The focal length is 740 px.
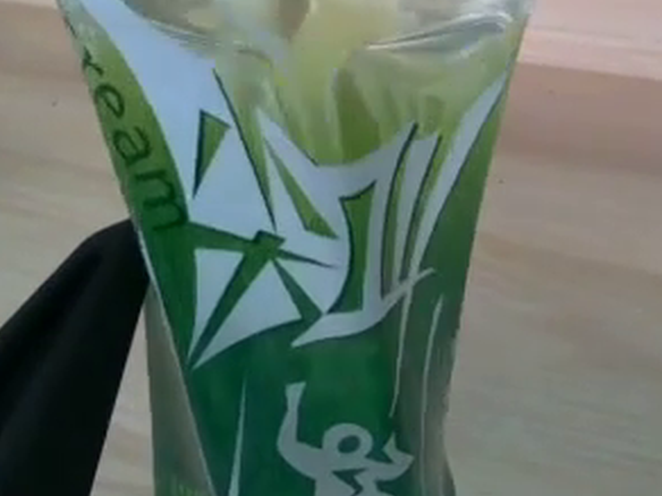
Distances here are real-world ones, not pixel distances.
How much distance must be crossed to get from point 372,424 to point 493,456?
0.408ft

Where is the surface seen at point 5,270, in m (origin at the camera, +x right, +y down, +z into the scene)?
(-0.134, 0.010, 0.321)

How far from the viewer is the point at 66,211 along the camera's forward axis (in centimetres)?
36.0

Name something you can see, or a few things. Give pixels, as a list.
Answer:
- green label [307, 254]

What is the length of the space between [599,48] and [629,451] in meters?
0.321

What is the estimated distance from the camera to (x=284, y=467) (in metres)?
0.114

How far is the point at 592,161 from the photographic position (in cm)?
37.9

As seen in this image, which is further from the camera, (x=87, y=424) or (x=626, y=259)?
(x=626, y=259)

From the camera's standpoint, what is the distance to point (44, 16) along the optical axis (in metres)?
0.615

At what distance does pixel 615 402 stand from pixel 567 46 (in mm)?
303

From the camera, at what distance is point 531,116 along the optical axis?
16.72 inches

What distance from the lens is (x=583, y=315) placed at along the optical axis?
0.279m

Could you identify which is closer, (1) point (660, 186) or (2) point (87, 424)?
(2) point (87, 424)

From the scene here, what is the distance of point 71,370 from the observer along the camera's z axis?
9.3cm

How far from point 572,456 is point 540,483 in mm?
16

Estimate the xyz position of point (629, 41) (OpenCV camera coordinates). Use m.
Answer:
(0.189, -0.131, 0.458)

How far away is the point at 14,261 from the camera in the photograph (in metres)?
0.327

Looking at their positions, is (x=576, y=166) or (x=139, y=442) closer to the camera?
(x=139, y=442)
